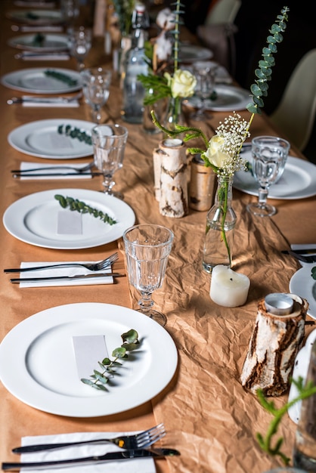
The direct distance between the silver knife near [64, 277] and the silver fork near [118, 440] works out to 44 cm.
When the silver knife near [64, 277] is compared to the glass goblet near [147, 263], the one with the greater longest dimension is the silver knife.
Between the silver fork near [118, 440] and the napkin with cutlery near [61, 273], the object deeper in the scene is the napkin with cutlery.
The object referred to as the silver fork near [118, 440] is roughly 23 cm long.
